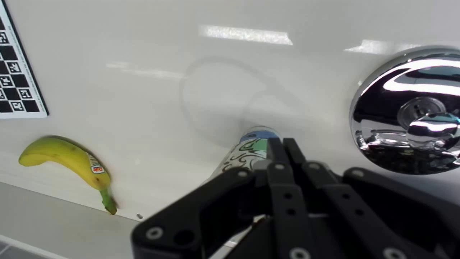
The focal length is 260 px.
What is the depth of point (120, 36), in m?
0.32
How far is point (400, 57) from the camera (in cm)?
24.3
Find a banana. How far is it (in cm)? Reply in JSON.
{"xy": [73, 159], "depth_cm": 42.5}
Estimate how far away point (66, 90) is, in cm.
39.1
